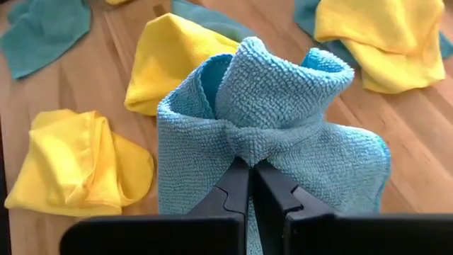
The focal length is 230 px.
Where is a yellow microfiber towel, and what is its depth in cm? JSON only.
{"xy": [85, 176], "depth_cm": 29.4}
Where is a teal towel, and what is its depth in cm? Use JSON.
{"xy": [49, 22], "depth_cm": 42.0}
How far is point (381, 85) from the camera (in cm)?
29.1
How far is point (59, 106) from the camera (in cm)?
38.0
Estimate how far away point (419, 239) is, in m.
0.035
